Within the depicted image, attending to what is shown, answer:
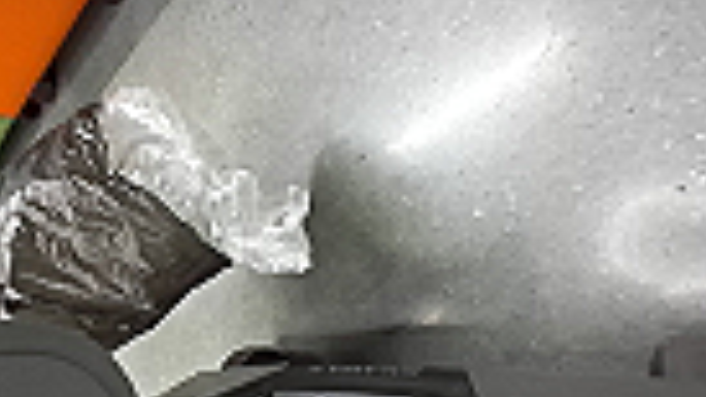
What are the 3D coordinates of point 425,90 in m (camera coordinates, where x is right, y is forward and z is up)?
(0.101, 0.656, 0.152)

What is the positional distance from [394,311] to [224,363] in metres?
0.270

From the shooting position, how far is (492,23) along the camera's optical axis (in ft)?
1.990

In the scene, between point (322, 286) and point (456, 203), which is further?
point (322, 286)

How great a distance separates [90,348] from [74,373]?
17mm

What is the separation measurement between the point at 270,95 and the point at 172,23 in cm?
37.5

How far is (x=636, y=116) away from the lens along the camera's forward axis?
1.672 feet

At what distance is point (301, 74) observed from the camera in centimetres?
79.1

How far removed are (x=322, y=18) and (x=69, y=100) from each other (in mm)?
938

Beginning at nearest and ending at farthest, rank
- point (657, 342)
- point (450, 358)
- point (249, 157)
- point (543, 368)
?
point (657, 342)
point (543, 368)
point (450, 358)
point (249, 157)

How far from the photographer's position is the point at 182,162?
48.6 cm

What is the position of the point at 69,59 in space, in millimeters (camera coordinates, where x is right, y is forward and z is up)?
(-816, 1330, 402)

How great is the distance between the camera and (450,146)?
24.84 inches

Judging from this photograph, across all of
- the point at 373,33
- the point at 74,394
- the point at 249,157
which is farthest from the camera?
the point at 249,157

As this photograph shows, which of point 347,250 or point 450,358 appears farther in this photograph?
point 347,250

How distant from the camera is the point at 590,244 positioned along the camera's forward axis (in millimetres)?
530

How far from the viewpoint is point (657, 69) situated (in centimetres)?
50.1

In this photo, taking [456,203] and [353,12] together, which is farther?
[353,12]

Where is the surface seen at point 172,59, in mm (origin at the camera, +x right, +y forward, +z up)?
(-395, 1017, 305)

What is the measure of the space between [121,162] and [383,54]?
1.318 ft

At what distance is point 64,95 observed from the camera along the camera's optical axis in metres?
1.345

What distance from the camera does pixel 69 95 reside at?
132.1 centimetres

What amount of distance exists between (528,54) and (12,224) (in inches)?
23.90
